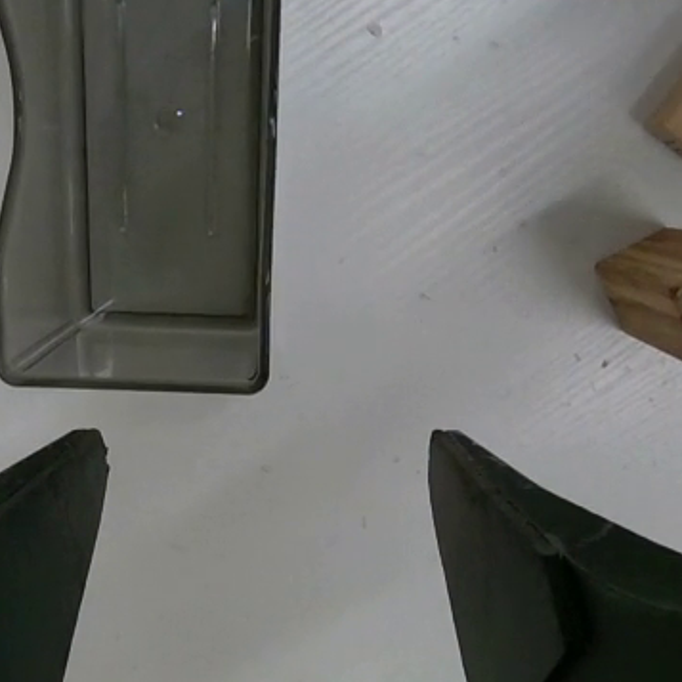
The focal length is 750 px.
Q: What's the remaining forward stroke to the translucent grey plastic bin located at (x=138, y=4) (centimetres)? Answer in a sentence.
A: The remaining forward travel before the fingers are even with the translucent grey plastic bin located at (x=138, y=4) is 17.0 cm.
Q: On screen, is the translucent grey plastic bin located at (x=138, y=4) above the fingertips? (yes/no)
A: Yes.
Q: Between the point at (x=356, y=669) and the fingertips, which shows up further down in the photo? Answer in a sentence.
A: The point at (x=356, y=669) is further down in the photo.
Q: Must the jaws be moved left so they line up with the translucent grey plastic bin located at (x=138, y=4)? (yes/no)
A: yes
